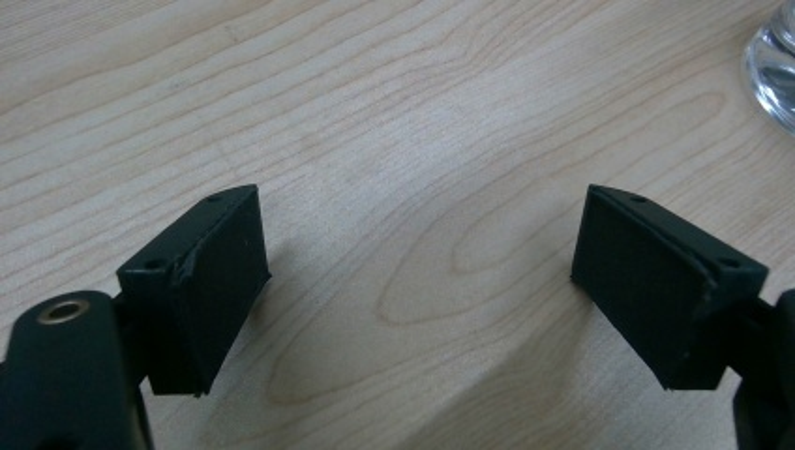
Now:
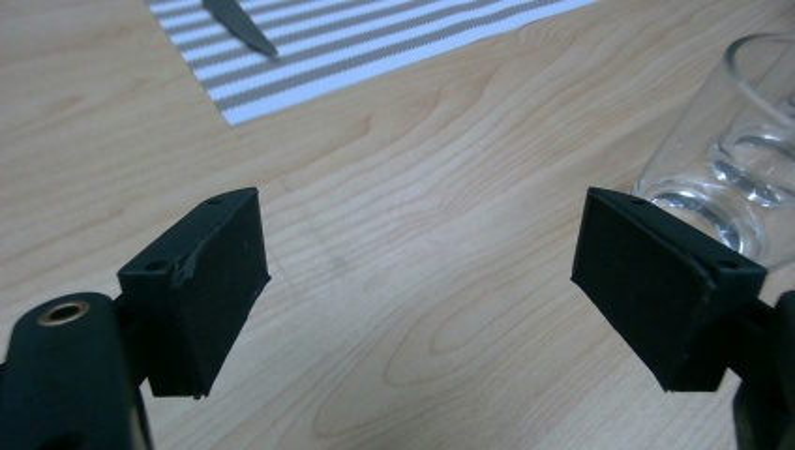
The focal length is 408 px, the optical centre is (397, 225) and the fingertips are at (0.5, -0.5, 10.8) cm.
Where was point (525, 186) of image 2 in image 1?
[597, 23]
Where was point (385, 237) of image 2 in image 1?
[381, 102]
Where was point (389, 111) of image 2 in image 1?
out of view
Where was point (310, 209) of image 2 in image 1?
[268, 65]
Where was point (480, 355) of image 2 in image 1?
[530, 275]
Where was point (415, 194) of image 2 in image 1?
[427, 38]
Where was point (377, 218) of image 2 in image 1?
[370, 76]
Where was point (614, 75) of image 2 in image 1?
out of view
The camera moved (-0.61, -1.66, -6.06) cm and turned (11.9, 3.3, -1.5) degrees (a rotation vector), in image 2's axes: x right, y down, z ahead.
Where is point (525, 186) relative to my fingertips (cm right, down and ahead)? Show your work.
In image 1: (597, 23)
Lens distortion: small
Corrected for the turn = (597, 23) rotated by (-11.9, -3.3, 1.5) degrees = (559, 128)
Parallax in y = 128 - 186 = -58 px
Pixels from centre = 128 - 225 = -97 px
Depth = (focal length · move down - pixels from centre · move ahead) / parallax = (408 · (-1.66) - (-97) · (-6.06)) / (-58) = (-677.28 - 587.82) / (-58) = -1265.1 / (-58) = 21.8 cm
Right of the camera = (x - centre x) · depth / focal length = (525 - 397) · 21.8 / 408 = 6.8 cm
Down from the camera = (y - centre y) · depth / focal length = (186 - 225) · 21.8 / 408 = -2.1 cm
Offset = (right, down, depth) - fingertips = (6.8, -2.1, 21.8) - (0.5, -0.5, 10.8) = (6.3, -1.6, 11.0) cm
Between the fingers? no
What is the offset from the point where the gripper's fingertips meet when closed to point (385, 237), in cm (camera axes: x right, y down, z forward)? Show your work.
In image 1: (381, 102)
Lens distortion: small
Corrected for the turn = (381, 102) rotated by (-11.9, -3.3, 1.5) degrees = (360, 189)
Parallax in y = 189 - 237 = -48 px
Pixels from centre = 189 - 225 = -36 px
Depth = (focal length · move down - pixels from centre · move ahead) / parallax = (408 · (-1.66) - (-36) · (-6.06)) / (-48) = (-677.28 - 218.16) / (-48) = -895.44 / (-48) = 18.7 cm
Right of the camera = (x - centre x) · depth / focal length = (385 - 397) · 18.7 / 408 = -0.5 cm
Down from the camera = (y - centre y) · depth / focal length = (237 - 225) · 18.7 / 408 = 0.5 cm
Offset = (right, down, depth) - fingertips = (-0.5, 0.5, 18.7) - (0.5, -0.5, 10.8) = (-1.0, 1.0, 7.9) cm
Between the fingers? no
